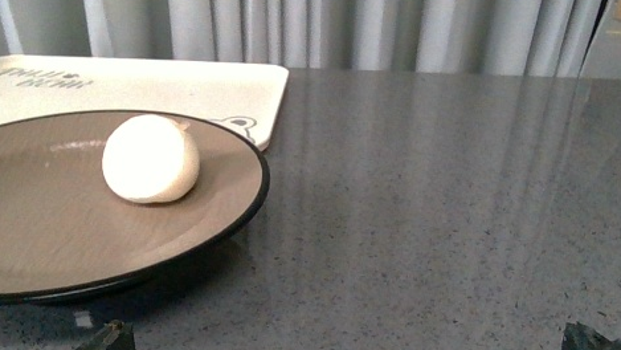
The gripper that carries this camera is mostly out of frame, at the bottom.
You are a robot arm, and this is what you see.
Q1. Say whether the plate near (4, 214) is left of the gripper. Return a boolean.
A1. true

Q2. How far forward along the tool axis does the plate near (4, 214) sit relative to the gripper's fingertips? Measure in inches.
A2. 7.8

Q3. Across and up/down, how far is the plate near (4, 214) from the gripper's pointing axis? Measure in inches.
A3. left 7.2, then down 3.4

